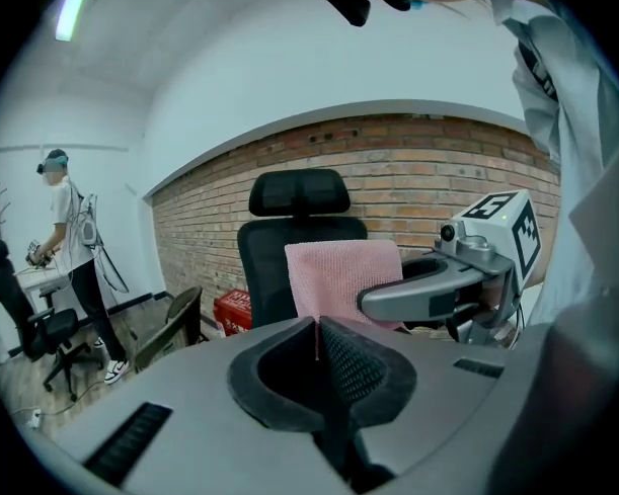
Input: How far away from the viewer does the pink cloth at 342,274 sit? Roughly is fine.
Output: 12 cm.
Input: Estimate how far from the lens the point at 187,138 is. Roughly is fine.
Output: 81 cm.
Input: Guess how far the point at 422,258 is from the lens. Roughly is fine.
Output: 15 cm.
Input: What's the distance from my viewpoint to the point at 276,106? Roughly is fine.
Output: 52 cm.
